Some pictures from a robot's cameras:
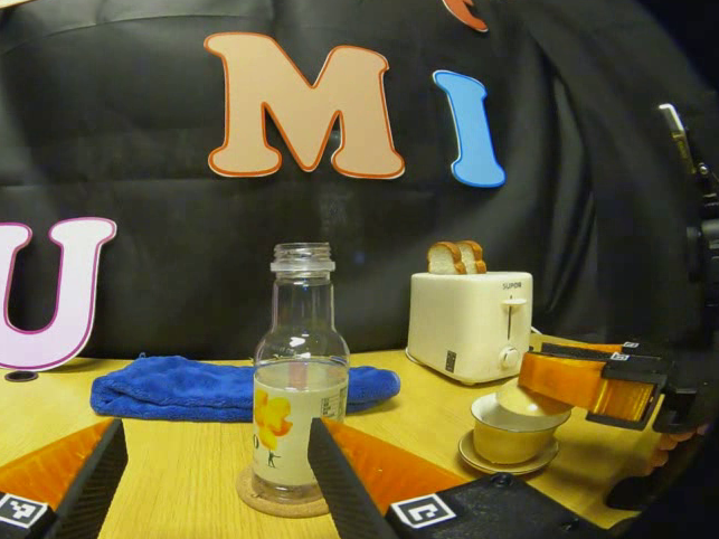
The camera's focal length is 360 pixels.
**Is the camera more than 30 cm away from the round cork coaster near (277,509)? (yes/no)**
no

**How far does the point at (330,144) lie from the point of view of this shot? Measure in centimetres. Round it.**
about 58 cm

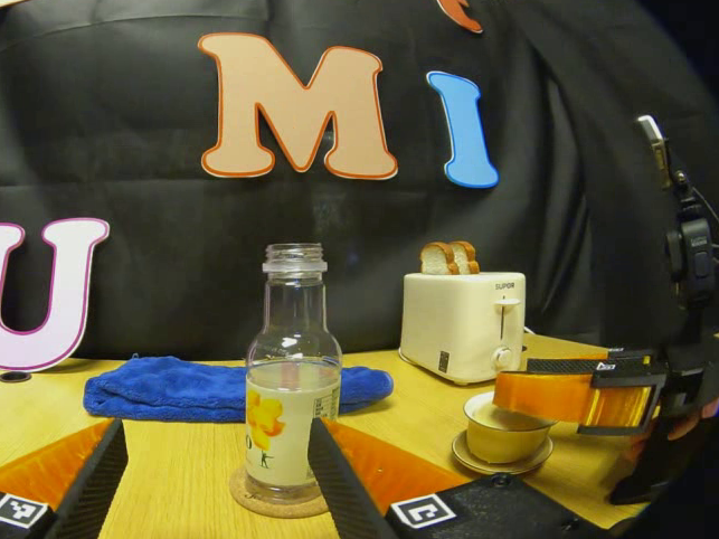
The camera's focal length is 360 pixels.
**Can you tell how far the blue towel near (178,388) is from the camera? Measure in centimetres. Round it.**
about 33 cm

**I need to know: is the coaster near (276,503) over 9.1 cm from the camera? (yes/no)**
yes

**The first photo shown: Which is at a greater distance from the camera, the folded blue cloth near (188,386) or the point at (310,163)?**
the point at (310,163)

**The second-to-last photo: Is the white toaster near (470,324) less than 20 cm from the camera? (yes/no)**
no

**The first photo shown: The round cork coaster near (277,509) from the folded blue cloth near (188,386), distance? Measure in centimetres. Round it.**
about 22 cm

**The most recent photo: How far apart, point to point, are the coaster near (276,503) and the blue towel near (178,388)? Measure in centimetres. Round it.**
about 21 cm

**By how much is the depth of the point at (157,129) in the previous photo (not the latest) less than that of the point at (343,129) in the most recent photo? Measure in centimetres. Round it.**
13 cm

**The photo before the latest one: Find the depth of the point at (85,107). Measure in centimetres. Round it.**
about 41 cm

